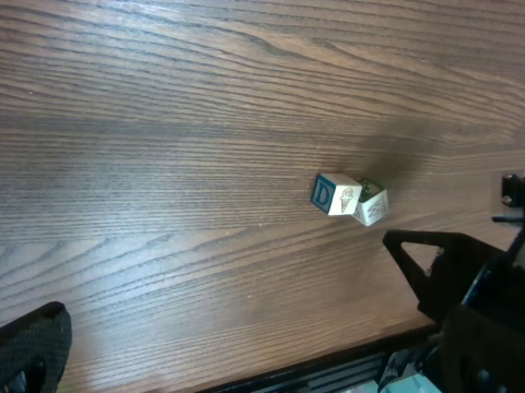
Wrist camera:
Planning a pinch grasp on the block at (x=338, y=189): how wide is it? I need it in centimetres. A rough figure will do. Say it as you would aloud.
Four centimetres
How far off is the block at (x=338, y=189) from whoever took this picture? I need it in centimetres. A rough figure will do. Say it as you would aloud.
Thirty-one centimetres
